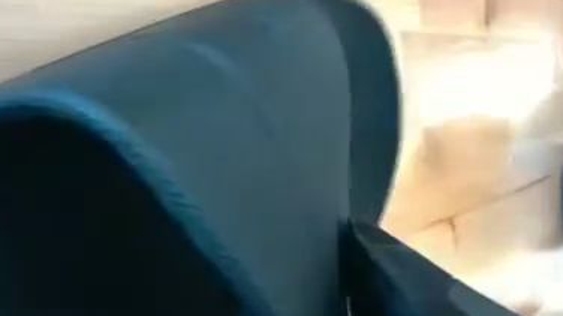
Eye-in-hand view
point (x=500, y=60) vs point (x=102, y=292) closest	point (x=102, y=292)
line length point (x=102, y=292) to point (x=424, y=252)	175 mm
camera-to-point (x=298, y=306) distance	71 mm
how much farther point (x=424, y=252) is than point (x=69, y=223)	135 mm
